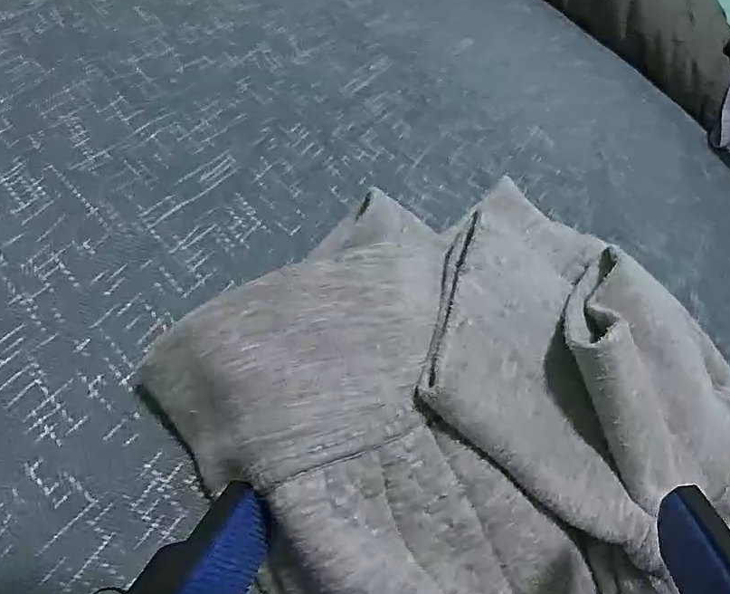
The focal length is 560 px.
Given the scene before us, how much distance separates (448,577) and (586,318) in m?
0.082

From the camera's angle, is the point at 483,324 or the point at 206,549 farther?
the point at 483,324

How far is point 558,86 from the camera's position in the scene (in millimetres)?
439

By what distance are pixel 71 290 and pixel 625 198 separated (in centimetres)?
35.5

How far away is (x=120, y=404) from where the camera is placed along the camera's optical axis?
13.0 cm

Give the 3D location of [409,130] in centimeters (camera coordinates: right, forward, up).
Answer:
(2.1, 27.4, 8.5)

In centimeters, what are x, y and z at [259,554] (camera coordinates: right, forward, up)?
(-2.4, 10.8, -5.4)

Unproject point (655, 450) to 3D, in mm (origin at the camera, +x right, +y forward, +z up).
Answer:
(79, 133, -42)

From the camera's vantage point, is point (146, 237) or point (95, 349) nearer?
point (95, 349)

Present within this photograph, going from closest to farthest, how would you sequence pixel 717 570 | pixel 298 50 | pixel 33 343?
pixel 717 570, pixel 33 343, pixel 298 50

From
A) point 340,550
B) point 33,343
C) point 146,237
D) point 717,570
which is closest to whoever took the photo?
point 717,570

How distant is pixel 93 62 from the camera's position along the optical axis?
0.197m

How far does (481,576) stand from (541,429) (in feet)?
0.129

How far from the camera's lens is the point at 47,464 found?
0.365 ft

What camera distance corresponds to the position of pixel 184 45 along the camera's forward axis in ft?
0.759

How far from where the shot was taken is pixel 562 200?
31.1cm

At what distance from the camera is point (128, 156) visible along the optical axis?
7.02 inches

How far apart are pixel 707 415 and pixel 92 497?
0.597ft

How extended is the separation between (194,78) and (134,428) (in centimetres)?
15.6

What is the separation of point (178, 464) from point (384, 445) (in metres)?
0.053

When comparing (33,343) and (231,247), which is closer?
(33,343)

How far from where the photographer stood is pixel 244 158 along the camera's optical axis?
206 mm

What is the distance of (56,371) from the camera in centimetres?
12.6
